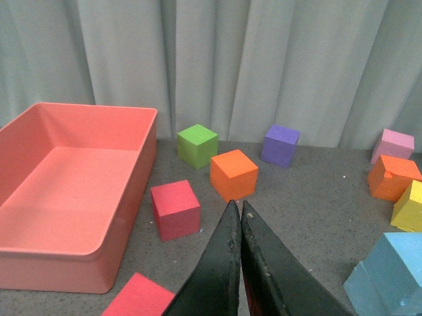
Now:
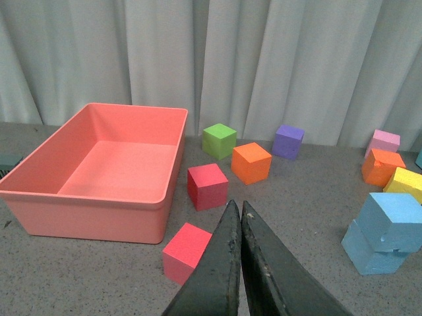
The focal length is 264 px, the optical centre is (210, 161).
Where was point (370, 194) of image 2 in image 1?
[385, 235]
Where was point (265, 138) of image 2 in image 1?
[254, 140]
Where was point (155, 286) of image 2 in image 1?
out of view
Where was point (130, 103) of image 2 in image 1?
[93, 100]
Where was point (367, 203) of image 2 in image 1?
[381, 246]
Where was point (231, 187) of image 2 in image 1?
[208, 206]
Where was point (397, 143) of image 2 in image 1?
[411, 147]
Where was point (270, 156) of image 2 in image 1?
[255, 168]
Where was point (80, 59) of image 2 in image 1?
[24, 48]
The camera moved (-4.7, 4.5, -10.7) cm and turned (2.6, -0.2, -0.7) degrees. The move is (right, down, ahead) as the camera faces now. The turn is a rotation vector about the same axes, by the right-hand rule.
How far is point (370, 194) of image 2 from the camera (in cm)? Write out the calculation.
Same point in image 1: (385, 235)
Lens distortion: small
With the camera's turn undone = (385, 235) rotated by (-2.6, 0.2, 0.7) degrees = (388, 250)
Parallax in y = 250 - 194 = 56 px
Pixels from centre = 250 - 161 = 89 px
Depth = (focal length * move down - pixels from centre * move ahead) / parallax = (264 * 4.5 - 89 * (-10.7)) / 56 = (1188 - (-952.3)) / 56 = 2140.3 / 56 = 38.2 cm
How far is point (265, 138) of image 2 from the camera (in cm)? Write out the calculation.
Same point in image 1: (254, 140)
Lens distortion: small
With the camera's turn undone = (254, 140) rotated by (-2.6, 0.2, 0.7) degrees = (255, 153)
Parallax in y = 153 - 138 = 15 px
Pixels from centre = 153 - 161 = -8 px
Depth = (focal length * move down - pixels from centre * move ahead) / parallax = (264 * 4.5 - (-8) * (-10.7)) / 15 = (1188 - 85.6) / 15 = 1102.4 / 15 = 73.5 cm
